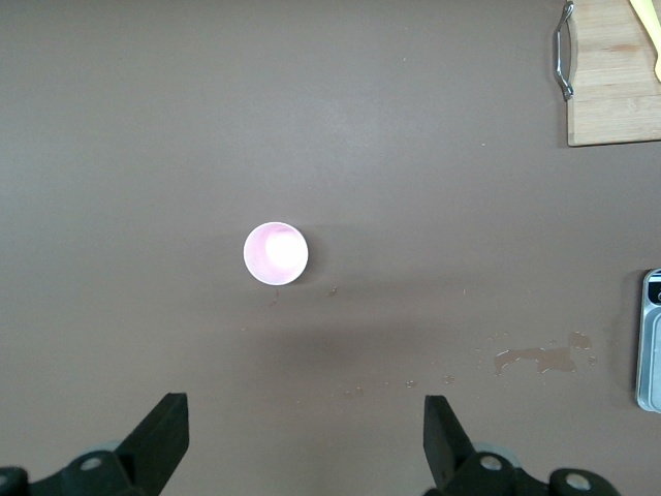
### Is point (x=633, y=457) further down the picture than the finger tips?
yes

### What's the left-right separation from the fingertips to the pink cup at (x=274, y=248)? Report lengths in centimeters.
7.2 cm left

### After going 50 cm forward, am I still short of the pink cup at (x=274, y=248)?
no

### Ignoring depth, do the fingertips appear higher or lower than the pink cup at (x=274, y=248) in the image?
lower

